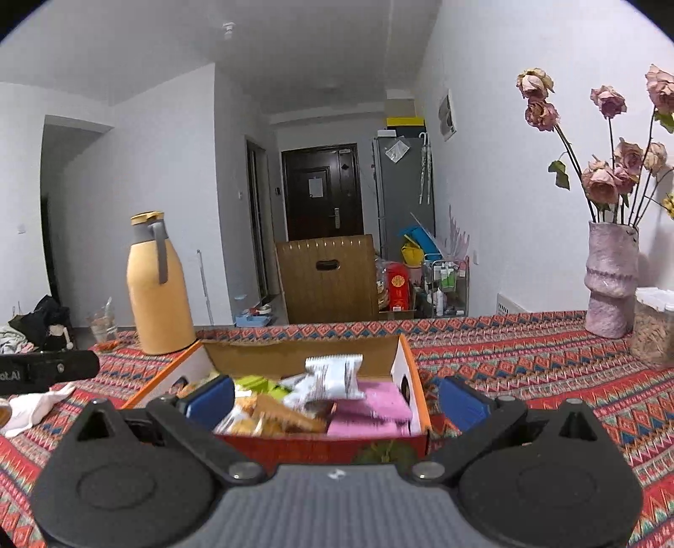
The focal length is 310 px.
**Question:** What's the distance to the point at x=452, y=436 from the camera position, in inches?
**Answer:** 12.6 in.

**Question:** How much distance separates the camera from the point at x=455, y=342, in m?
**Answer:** 0.574 m.

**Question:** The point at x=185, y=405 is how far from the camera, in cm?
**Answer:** 9.0 cm.

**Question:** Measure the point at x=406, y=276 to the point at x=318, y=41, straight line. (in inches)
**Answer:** 91.6 in.

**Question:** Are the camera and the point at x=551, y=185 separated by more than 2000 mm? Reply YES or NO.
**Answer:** NO.

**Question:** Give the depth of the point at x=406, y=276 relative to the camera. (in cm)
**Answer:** 197.5 cm.

